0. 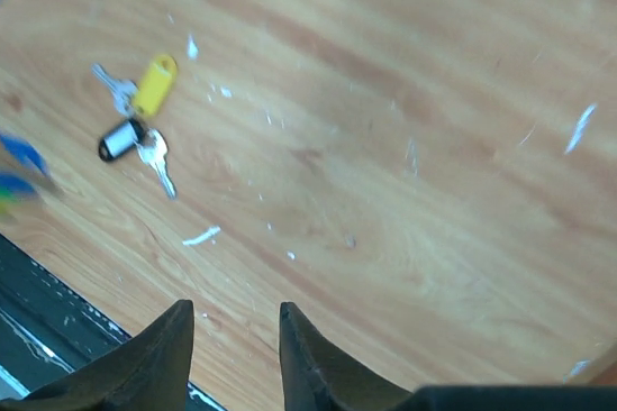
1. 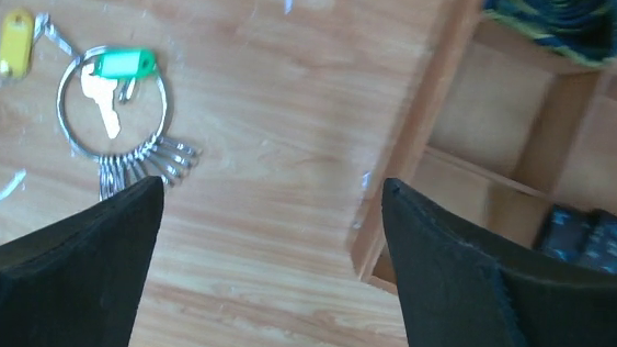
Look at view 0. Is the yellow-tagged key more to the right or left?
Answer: Left
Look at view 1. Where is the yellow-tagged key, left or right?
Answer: Left
